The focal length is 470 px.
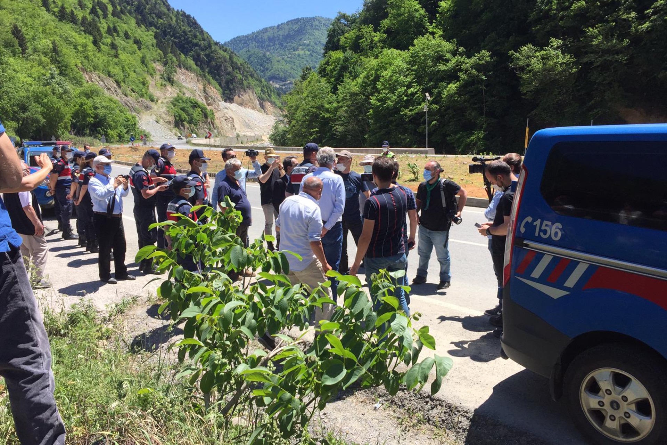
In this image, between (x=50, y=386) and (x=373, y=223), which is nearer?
(x=50, y=386)

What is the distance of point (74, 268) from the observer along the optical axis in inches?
310

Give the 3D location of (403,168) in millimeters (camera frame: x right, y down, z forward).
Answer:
(3550, -2726, 23781)

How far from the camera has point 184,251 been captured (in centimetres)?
332

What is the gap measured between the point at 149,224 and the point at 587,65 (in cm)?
3859

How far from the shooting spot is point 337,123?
54.7 metres

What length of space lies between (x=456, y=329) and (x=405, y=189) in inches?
71.0

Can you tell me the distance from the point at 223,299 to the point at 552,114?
4105cm

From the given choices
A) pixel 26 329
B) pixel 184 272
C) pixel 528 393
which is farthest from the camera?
pixel 528 393

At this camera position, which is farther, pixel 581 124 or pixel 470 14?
pixel 470 14

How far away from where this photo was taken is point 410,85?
45.7 metres

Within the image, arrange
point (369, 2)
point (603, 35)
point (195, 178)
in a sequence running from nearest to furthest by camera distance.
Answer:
1. point (195, 178)
2. point (603, 35)
3. point (369, 2)

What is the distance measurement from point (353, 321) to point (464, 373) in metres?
2.26

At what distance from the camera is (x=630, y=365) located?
2863 millimetres

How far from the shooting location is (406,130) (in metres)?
45.8

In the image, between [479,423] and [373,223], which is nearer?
[479,423]

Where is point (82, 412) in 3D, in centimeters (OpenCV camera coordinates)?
(-161, 123, 304)

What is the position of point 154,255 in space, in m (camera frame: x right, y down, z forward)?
(-1.16, 0.21, 3.06)

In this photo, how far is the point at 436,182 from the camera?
6527mm

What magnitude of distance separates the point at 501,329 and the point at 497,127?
39584 mm

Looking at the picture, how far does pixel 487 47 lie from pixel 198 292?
148 feet

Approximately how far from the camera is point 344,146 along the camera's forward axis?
53.8m

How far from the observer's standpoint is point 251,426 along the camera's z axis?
10.0 ft
